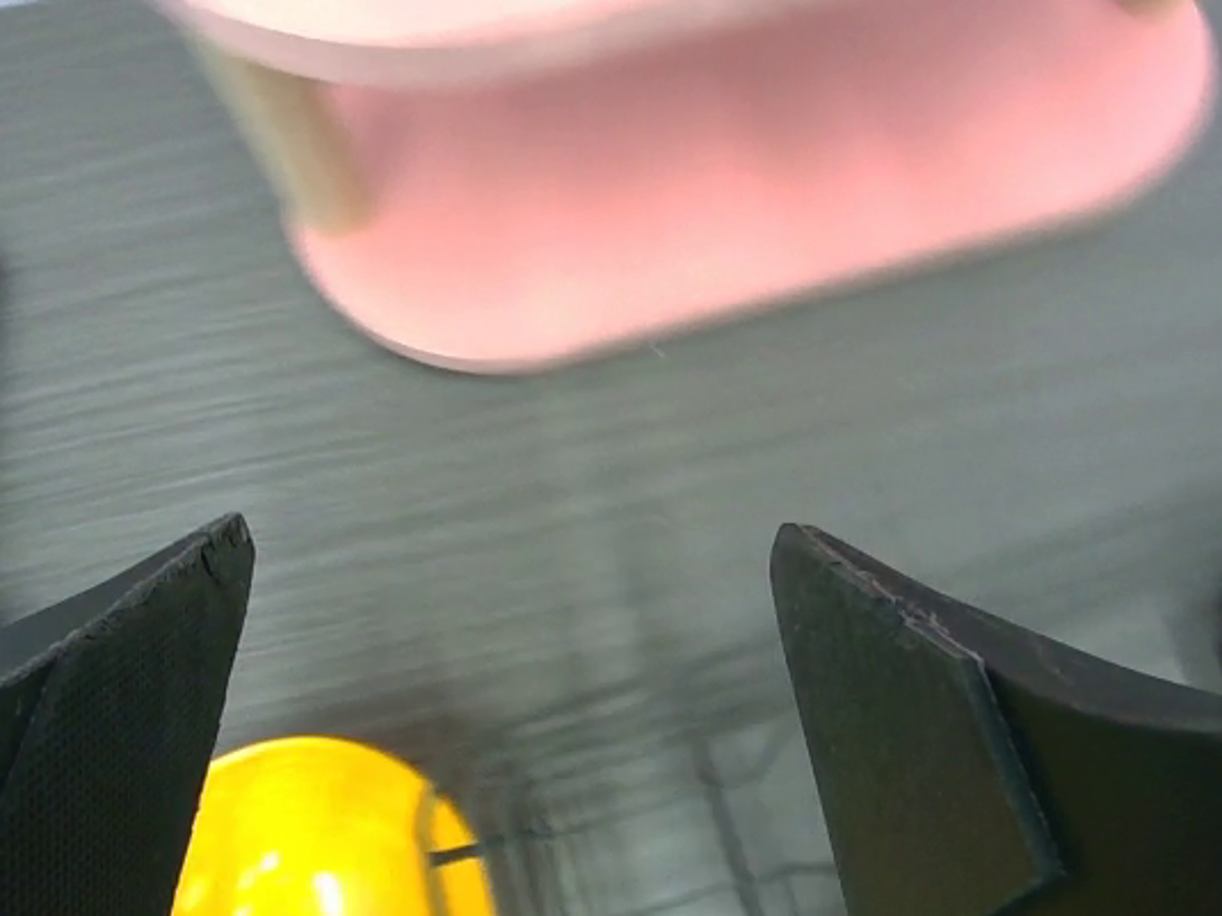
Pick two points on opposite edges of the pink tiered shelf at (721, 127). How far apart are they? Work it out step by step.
Real size ≈ 37.6 cm
Edges: (243, 127), (1198, 127)
Size in the image = 1198 - 243 = 955 px
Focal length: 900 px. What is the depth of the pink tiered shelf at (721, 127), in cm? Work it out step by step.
Distance = focal length * real size / size in the image = 900 * 37.6 / 955 = 35.4 cm
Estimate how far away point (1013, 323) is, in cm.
36.5
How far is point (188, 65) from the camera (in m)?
0.438
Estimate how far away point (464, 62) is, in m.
0.202
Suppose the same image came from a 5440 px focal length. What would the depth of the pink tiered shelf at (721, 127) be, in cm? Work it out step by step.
Distance = focal length * real size / size in the image = 5440 * 37.6 / 955 = 214.2 cm
